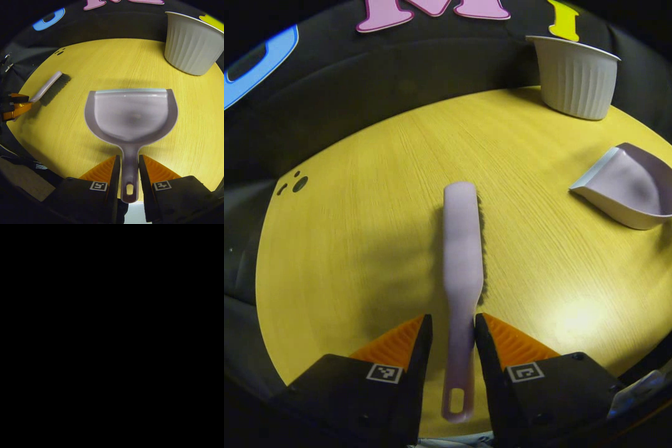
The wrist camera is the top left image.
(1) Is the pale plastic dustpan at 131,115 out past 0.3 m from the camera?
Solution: no
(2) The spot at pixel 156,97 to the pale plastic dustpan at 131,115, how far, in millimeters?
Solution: about 66 mm
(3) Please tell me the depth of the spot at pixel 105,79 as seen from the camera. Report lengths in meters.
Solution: about 0.284 m
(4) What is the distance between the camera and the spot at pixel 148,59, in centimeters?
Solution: about 29.4 cm
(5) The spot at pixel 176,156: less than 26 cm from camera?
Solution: yes
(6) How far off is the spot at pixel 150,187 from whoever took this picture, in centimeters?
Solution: about 6.2 cm
